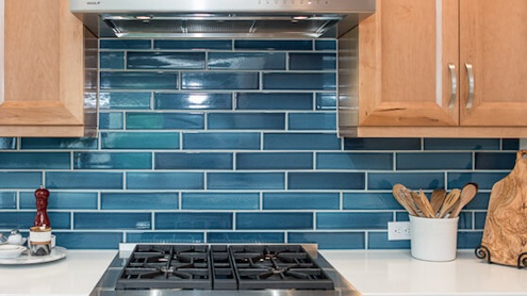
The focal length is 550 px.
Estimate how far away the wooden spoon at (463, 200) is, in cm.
206.0
